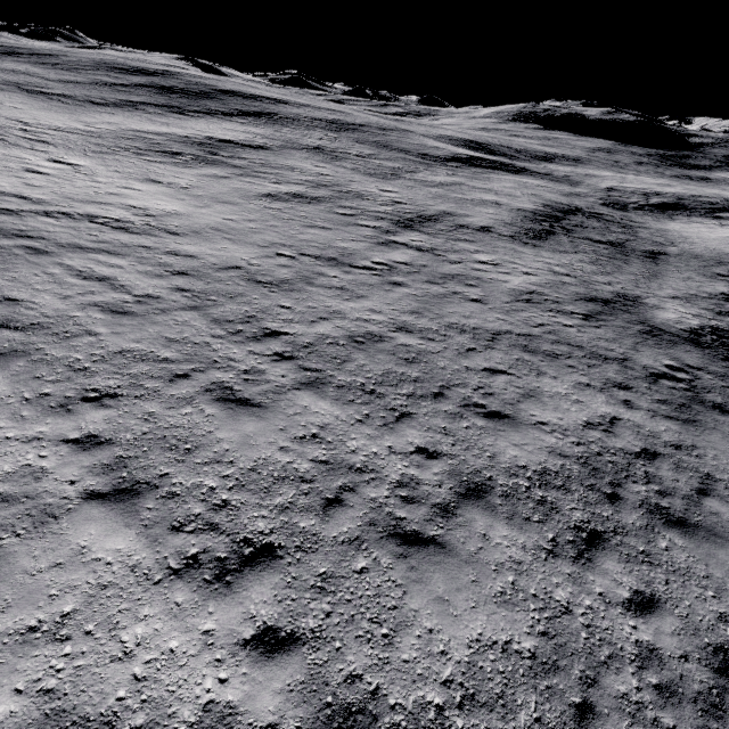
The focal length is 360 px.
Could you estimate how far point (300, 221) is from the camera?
18516 mm

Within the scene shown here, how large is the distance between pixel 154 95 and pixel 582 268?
6003 cm

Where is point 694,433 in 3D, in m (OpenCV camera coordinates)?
(8.88, 1.86, 9.82)

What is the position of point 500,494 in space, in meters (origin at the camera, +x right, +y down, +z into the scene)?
(2.60, 2.49, 6.97)

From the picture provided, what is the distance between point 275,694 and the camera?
4023 mm

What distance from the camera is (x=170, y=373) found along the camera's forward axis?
755 centimetres

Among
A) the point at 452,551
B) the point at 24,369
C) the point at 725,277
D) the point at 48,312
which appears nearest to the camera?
the point at 452,551

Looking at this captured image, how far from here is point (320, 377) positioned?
8.61 m

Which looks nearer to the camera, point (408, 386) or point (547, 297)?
point (408, 386)

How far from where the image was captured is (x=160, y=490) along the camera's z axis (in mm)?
5500

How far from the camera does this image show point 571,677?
4812 millimetres

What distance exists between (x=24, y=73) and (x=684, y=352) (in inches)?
2934

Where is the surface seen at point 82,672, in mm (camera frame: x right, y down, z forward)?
(-2881, 3148, 3725)

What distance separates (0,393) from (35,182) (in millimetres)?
14670

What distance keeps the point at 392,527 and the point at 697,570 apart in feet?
18.5

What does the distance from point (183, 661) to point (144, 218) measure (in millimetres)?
15552

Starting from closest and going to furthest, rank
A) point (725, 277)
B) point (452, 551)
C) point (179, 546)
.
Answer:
1. point (179, 546)
2. point (452, 551)
3. point (725, 277)

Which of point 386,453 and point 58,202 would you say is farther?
point 58,202

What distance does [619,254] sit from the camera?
77.1 feet

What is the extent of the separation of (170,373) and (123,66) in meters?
88.9

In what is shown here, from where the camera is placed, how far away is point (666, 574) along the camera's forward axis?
6336mm

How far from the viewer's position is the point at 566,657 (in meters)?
4.98

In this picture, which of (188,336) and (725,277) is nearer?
(188,336)
